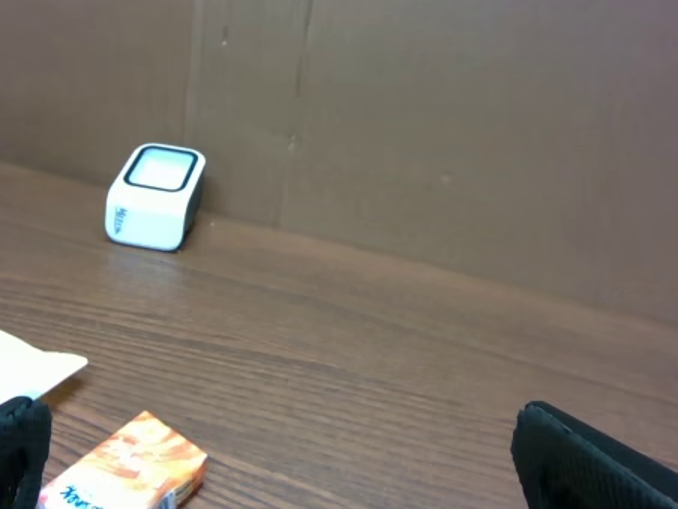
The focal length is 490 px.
Getting the fingertips onto the orange box at <140, 473> requires moving 77 mm to the left, 147 mm down and 112 mm forward.
